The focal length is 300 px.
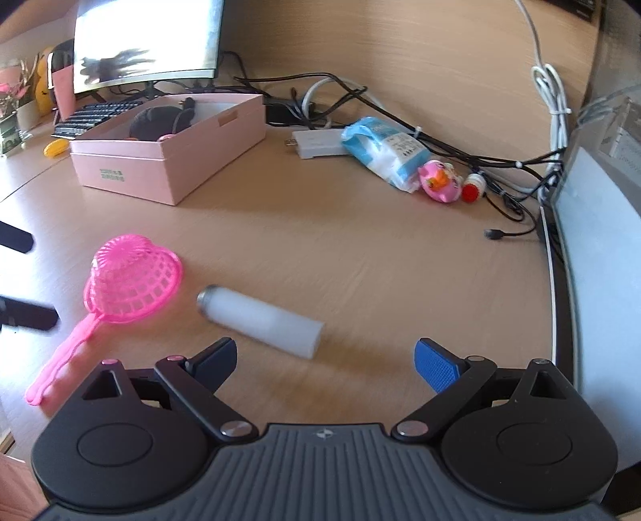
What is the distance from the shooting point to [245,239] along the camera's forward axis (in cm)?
23.9

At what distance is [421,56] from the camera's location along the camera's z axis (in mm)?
331

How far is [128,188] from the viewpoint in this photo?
268 millimetres

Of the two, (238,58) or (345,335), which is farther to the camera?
(238,58)

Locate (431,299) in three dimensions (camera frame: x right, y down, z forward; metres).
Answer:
(0.077, 0.019, 0.208)

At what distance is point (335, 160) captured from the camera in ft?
1.173

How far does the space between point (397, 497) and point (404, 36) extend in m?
0.487

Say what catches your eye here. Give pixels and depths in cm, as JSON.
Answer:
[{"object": "white tube", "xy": [261, 321], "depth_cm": 16.4}, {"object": "pink duck toy", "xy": [439, 182], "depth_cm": 28.4}, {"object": "blue-and-white packet", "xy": [381, 150], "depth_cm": 31.4}, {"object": "keyboard", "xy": [96, 114], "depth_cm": 44.2}, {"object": "pink box", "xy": [172, 160], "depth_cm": 23.9}]

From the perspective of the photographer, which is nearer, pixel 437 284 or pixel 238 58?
pixel 437 284

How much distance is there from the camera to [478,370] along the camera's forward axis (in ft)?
0.270

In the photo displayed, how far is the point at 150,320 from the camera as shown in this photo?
17.5 cm

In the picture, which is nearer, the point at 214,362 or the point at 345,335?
the point at 214,362

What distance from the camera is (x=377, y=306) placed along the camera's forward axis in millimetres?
200

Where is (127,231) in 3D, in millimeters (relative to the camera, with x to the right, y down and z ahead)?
(-188, -39, 237)

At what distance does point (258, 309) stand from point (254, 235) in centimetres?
9.4

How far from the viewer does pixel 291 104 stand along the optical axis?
0.404 metres

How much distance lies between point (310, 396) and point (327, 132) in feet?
1.108

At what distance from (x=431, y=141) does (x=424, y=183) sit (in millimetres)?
132
